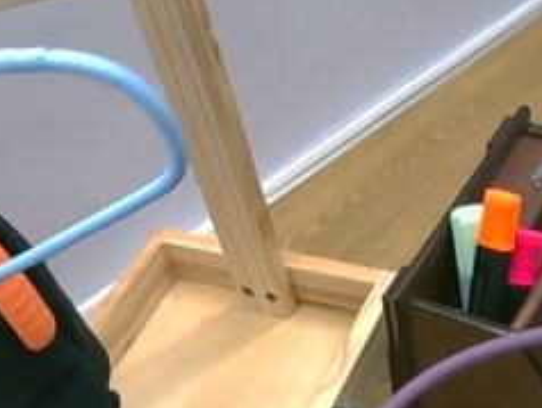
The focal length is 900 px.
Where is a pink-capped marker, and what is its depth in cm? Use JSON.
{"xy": [534, 245], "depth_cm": 54.7}
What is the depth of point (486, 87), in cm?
89.3
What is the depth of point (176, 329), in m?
0.788
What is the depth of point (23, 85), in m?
0.717
